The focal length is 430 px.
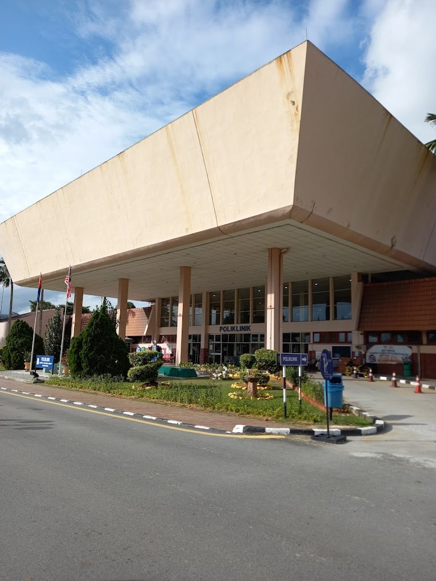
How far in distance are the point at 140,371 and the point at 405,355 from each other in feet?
62.6

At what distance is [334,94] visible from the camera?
19.1 m

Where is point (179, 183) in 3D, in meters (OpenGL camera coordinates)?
(-2.21, 6.19, -24.91)

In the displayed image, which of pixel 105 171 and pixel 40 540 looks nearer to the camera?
pixel 40 540

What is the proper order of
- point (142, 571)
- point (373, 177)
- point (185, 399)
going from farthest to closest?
point (373, 177) > point (185, 399) > point (142, 571)

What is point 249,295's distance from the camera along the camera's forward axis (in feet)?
139

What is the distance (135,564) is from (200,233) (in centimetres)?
2154

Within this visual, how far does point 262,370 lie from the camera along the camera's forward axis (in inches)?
914

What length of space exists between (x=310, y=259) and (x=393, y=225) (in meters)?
5.73

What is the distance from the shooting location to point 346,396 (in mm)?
18234

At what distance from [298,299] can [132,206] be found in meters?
17.0

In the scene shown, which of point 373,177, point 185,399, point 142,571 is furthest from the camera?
point 373,177

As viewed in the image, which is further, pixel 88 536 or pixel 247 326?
pixel 247 326

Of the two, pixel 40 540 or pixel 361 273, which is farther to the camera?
pixel 361 273

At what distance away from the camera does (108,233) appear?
1243 inches

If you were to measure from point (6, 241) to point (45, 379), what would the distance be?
24775mm

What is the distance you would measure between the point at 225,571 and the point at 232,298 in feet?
134

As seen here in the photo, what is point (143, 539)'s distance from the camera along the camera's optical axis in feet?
13.8

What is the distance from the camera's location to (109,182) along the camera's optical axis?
2953cm

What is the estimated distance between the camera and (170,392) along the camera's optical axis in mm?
16797

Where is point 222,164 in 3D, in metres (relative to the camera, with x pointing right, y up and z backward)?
(0.24, 6.52, -22.19)

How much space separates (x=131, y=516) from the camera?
15.6 ft

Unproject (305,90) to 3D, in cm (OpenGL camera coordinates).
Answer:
(364, 835, -1795)
